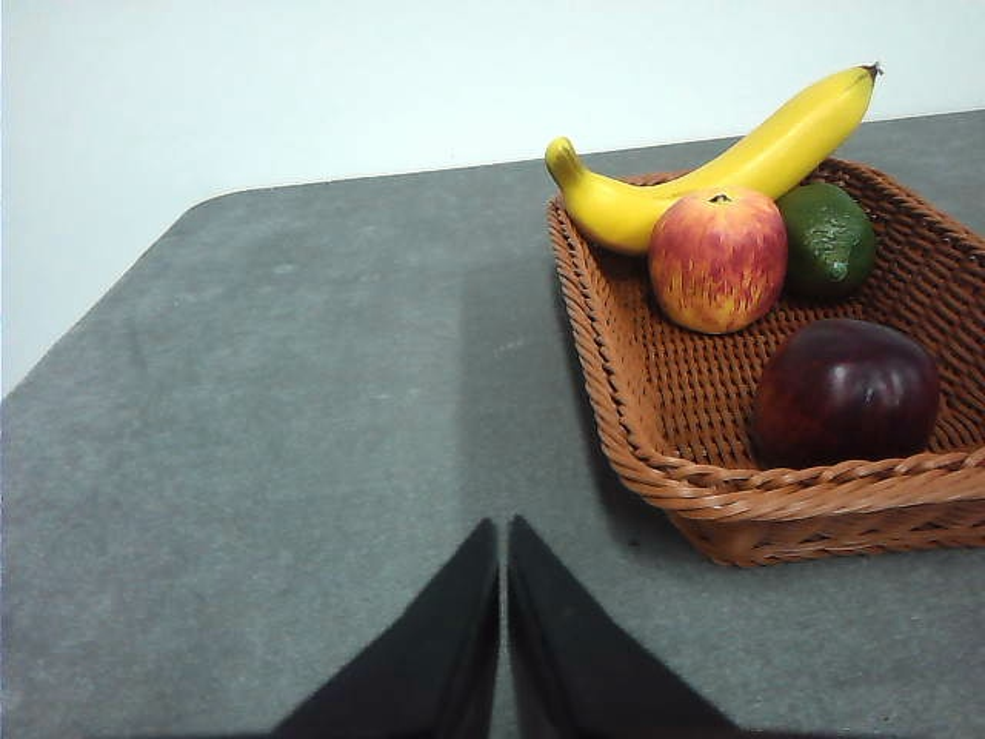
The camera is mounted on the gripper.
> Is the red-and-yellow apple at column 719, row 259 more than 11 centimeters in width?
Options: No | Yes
No
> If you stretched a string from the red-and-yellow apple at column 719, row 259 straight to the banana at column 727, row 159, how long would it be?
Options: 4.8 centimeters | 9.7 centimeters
9.7 centimeters
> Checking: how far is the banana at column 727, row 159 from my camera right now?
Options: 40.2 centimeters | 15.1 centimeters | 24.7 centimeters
40.2 centimeters
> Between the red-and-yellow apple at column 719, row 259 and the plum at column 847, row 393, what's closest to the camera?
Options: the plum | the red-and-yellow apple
the plum
